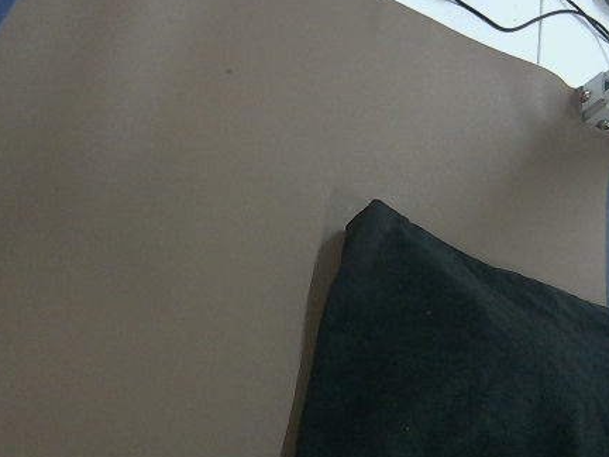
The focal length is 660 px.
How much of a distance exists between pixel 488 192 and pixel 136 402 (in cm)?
24.7

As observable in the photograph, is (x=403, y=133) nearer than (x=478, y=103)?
Yes

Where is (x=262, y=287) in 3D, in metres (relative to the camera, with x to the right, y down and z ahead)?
(-0.021, 0.030, 0.336)

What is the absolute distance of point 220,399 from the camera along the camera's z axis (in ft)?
1.008

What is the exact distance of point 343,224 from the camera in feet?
1.207

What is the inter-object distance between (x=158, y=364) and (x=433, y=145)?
21.7 centimetres

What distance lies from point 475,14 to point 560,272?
33.6 cm

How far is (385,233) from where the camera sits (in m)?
0.362

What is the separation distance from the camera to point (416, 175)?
0.400m

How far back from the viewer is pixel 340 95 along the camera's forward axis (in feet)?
1.315

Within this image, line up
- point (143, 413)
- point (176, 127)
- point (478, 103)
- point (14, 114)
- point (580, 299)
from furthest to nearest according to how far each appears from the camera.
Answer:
1. point (478, 103)
2. point (580, 299)
3. point (176, 127)
4. point (14, 114)
5. point (143, 413)

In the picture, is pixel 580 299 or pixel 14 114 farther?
pixel 580 299

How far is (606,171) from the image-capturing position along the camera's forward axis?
461 mm

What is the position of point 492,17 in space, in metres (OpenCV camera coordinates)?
(0.191, -0.215, 0.652)

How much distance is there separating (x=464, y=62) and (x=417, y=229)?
0.486ft

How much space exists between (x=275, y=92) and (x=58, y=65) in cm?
11.8

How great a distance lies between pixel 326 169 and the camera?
0.377 metres

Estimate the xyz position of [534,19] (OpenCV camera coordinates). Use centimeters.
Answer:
(24.3, -22.1, 67.5)

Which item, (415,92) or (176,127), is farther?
(415,92)

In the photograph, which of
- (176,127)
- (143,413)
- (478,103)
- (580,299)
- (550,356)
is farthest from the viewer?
(478,103)

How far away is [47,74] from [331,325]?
192 mm

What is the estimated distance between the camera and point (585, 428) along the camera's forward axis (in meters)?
0.370

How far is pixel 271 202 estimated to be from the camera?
0.356 metres
